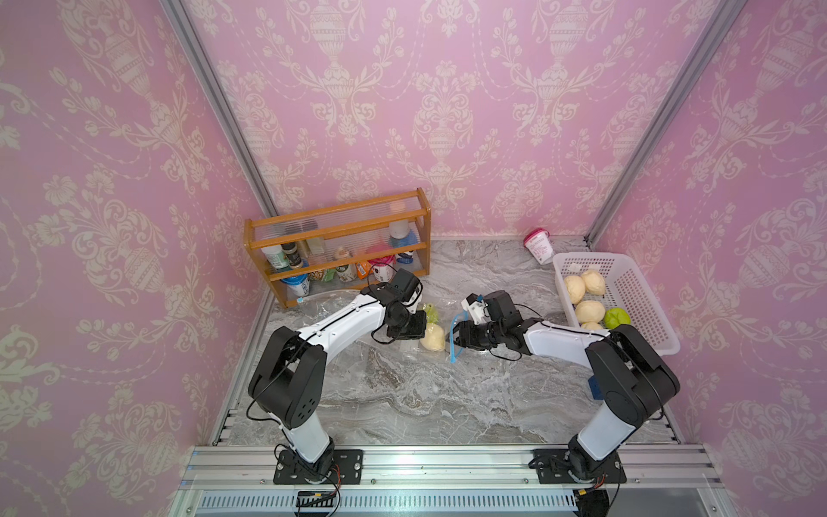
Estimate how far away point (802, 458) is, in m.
0.58
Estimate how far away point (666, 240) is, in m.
0.90
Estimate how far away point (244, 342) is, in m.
1.00
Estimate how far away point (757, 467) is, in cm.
65.6
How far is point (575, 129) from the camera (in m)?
0.92
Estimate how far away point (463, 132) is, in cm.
93.1
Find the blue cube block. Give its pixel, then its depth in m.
(600, 392), 0.508 m
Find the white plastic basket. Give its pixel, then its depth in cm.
(626, 289), 102.9 cm
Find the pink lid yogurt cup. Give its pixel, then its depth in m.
(538, 241), 1.126 m
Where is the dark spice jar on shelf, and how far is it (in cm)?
(291, 250), 89.1 cm
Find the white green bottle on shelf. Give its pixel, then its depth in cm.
(275, 254), 89.9 cm
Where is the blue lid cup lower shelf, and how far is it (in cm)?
(299, 286), 98.8 cm
